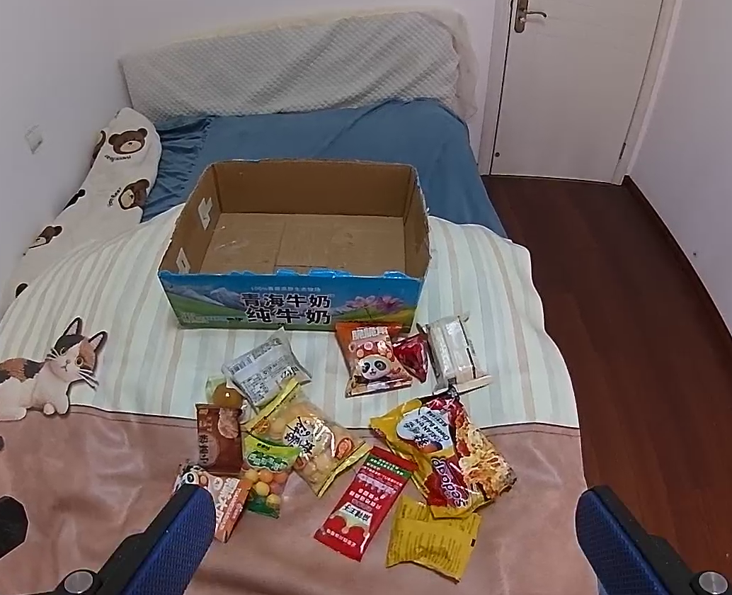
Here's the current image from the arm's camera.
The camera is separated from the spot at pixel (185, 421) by 19 in.
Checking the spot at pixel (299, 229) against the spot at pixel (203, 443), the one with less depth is the spot at pixel (203, 443).
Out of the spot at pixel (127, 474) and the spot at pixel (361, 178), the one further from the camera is the spot at pixel (361, 178).
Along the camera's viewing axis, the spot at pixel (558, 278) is 64 in out.
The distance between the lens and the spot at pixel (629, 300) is 61 in.
